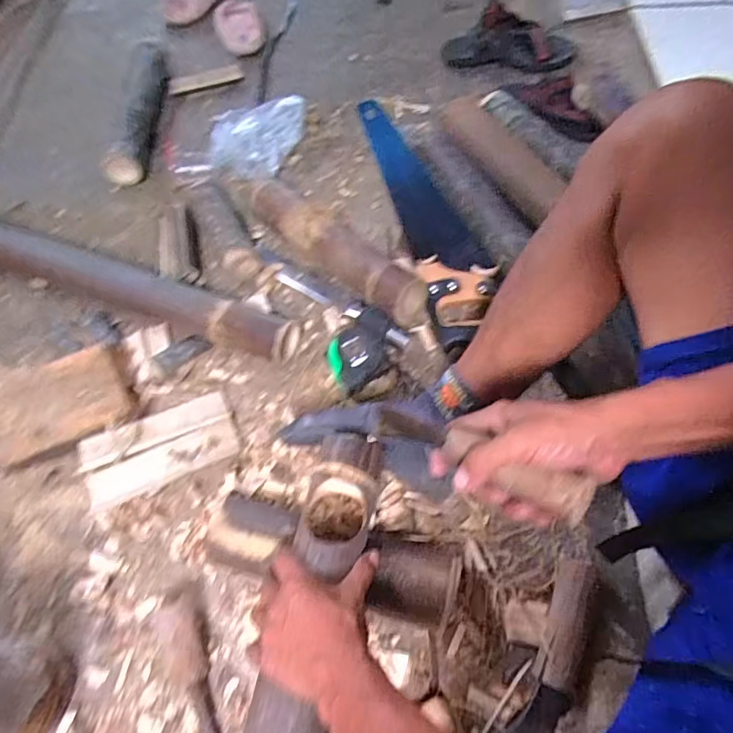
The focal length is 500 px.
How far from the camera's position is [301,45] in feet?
3.458

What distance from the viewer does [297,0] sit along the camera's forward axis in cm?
111.9

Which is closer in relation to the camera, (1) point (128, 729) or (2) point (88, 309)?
(1) point (128, 729)

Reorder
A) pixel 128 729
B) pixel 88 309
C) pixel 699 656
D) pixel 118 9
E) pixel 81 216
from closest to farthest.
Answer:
pixel 699 656, pixel 128 729, pixel 88 309, pixel 81 216, pixel 118 9

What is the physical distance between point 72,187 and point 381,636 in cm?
88.6

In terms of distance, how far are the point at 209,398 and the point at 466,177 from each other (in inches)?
20.10

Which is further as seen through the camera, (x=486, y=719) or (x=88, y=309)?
(x=88, y=309)

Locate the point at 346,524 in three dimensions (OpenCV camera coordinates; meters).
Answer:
(-0.023, 0.185, 0.586)

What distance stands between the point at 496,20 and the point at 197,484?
1.037 m

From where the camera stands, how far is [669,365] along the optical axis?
0.408 m

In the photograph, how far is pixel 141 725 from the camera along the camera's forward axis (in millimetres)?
512

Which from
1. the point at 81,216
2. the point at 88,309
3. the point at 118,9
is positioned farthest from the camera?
the point at 118,9

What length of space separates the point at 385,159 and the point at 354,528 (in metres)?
0.600

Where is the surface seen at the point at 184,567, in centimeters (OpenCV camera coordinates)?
(-21.5, 23.7, 59.3)

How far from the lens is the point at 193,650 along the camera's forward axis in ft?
1.704

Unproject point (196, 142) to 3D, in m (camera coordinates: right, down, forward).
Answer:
(-0.340, -0.449, 1.005)

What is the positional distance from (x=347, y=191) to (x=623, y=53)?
61.3 cm

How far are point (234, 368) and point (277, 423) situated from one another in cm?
10.8

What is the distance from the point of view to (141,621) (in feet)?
1.817

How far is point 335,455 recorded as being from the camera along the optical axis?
53.8cm

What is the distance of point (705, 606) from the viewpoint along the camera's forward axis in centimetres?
39.2

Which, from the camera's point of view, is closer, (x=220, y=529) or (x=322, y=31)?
(x=220, y=529)

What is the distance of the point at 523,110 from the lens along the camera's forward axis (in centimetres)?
84.9
